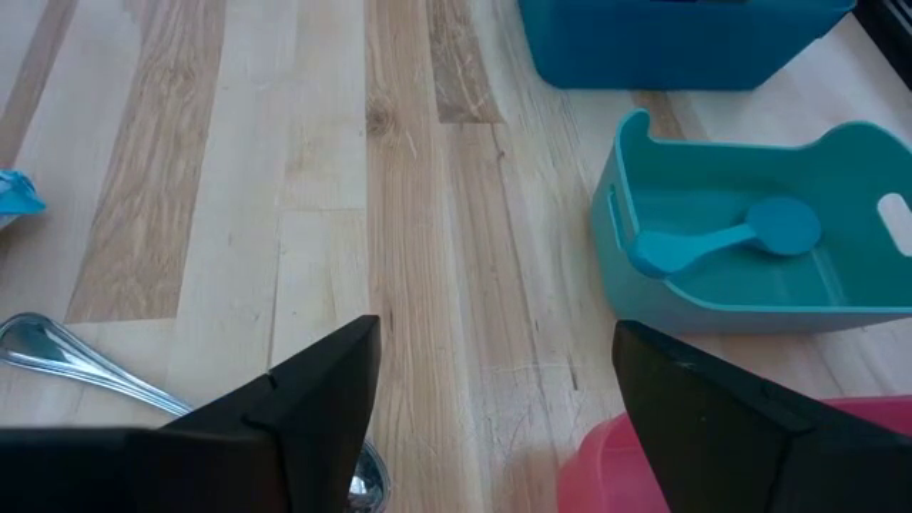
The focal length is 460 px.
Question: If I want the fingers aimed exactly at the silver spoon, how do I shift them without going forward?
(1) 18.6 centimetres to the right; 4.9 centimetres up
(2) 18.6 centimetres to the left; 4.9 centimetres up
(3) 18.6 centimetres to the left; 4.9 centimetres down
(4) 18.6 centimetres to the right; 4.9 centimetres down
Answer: (3)

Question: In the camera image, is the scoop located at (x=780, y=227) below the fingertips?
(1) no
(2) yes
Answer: (1)

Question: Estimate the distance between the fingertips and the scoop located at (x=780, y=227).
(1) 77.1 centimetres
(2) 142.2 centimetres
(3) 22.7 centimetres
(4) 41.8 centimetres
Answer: (3)

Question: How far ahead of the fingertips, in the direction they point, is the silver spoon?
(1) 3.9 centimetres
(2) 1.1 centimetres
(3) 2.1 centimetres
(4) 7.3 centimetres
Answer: (4)

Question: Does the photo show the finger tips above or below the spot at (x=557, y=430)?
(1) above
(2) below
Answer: (1)

